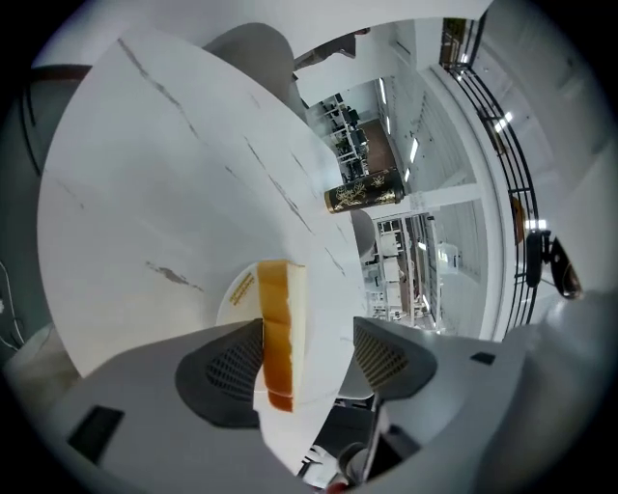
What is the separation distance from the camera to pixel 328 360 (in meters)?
0.251

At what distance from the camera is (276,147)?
218 millimetres

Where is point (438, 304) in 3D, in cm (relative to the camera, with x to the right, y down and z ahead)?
(195.8, 88.0, 171.2)

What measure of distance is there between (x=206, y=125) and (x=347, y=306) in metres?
0.462

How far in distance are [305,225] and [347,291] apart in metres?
0.246

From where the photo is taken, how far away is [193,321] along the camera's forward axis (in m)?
0.088

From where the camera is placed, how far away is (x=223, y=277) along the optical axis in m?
0.119

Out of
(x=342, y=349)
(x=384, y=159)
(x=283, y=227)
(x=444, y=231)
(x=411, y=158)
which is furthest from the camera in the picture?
(x=384, y=159)

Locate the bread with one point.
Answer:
(279, 328)

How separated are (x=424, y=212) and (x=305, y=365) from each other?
2343mm

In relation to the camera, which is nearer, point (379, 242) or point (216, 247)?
point (216, 247)

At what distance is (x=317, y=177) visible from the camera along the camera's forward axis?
34.9 cm

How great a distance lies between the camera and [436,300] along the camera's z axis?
1.756 meters

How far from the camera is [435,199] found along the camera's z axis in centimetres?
157.4

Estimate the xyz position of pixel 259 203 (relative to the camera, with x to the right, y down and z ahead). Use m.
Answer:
(-0.063, -0.054, 0.172)

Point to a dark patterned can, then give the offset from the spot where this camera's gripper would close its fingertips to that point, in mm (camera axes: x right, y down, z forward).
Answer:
(361, 190), offset (110, -182, 202)

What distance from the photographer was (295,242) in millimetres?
228

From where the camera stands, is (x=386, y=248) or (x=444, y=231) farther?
(x=444, y=231)

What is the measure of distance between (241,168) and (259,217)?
2.52 inches
